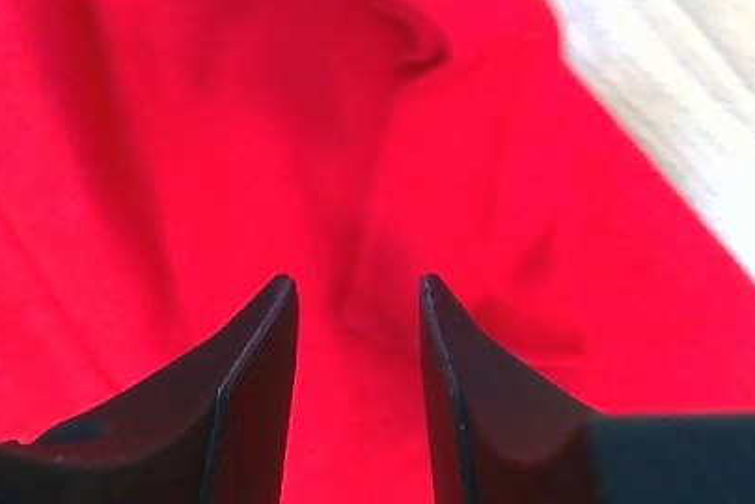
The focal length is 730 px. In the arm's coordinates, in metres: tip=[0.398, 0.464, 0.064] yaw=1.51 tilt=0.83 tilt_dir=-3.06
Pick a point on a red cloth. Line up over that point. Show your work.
Red cloth: at (66, 139)
Going straight down, the gripper lands at: (375, 271)
Offset right in the picture ≈ -0.083 m
Offset up in the picture ≈ 0.033 m
Picture right, in the arm's axes = (cos(yaw), sin(yaw)) = (cos(1.51), sin(1.51)) = (0.061, 0.998)
Picture up, in the arm's axes = (-sin(yaw), cos(yaw)) = (-0.998, 0.061)
Move = offset right · picture right + offset up · picture up = -0.083 · (0.061, 0.998) + 0.033 · (-0.998, 0.061) = (-0.038, -0.081) m
New position = tip + move = (0.398, 0.464) + (-0.038, -0.081) = (0.360, 0.383) m
Length of the move = √((-0.038)² + (-0.081)²) = 0.089 m
Lined up before moving (within 0.02 m)? 0.089 ≥ 0.02, so no
